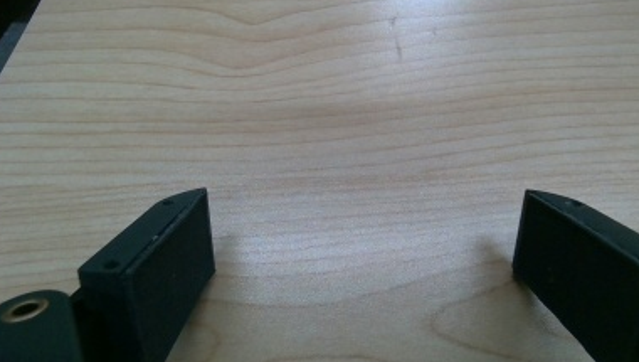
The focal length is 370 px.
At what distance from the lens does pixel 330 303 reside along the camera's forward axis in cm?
9.5

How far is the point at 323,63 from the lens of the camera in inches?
5.39

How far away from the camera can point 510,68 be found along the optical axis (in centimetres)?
13.4

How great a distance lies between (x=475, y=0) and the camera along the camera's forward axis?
0.15 meters

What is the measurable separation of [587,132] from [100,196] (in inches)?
6.23

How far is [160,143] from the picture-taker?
12.1 cm

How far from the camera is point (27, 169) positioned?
11.8 centimetres

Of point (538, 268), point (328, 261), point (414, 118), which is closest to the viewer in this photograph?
point (538, 268)

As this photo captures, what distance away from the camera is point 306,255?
102 millimetres

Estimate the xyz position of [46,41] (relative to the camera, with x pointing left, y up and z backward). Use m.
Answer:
(0.107, 0.055, -0.147)

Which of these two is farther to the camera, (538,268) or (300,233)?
(300,233)

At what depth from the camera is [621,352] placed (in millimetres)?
60

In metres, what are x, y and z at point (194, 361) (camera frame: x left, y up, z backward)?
(0.031, -0.044, -0.089)

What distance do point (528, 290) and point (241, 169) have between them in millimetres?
89

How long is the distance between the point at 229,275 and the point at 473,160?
0.268ft

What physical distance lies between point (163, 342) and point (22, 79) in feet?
0.41

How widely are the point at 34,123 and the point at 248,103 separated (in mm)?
73

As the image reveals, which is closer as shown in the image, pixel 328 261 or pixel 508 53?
pixel 328 261

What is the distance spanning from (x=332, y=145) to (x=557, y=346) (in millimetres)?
82

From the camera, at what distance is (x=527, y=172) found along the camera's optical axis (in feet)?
0.37

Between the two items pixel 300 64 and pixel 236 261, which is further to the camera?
pixel 300 64

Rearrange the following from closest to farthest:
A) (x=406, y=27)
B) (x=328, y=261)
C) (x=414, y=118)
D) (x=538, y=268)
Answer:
1. (x=538, y=268)
2. (x=328, y=261)
3. (x=414, y=118)
4. (x=406, y=27)

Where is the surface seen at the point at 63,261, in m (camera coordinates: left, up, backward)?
(0.071, -0.022, -0.103)
